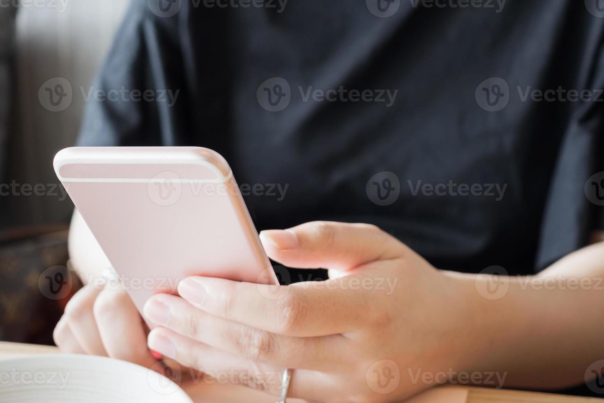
Grasp planning: width of the pink smartphone in mm? -> 62 millimetres
Depth of the pink smartphone from the viewer in mm? -> 321 millimetres
